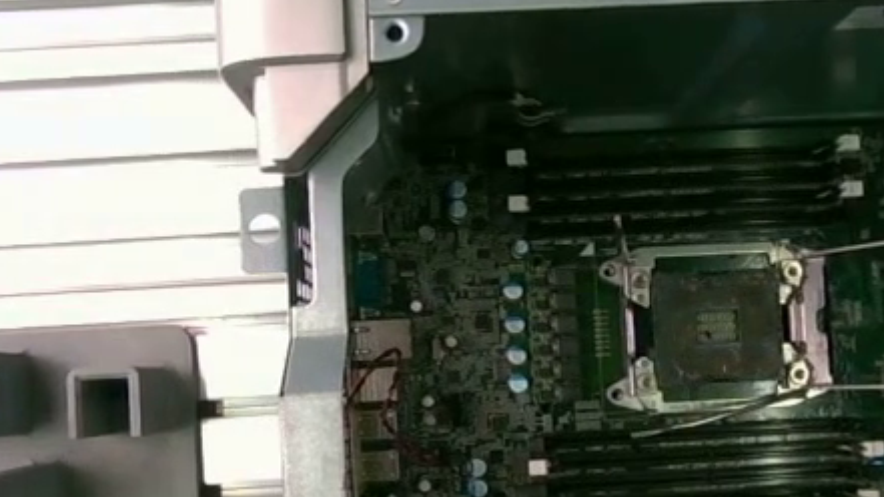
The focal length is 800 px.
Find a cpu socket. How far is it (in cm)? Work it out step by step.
Pixel: (722, 325)
Edge pixels: (627, 331), (819, 322)
Size in pixels = √((819 − 627)² + (331 − 322)²) = 192 px
True size ≈ 8.5 cm
Distance from the camera = focal length × true size ÷ size in pixels = 800 × 8.5 ÷ 192 = 35.4 cm
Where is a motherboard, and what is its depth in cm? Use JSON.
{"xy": [682, 389], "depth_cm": 35.9}
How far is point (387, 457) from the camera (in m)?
0.343
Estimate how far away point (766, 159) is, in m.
0.361
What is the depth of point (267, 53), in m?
0.211
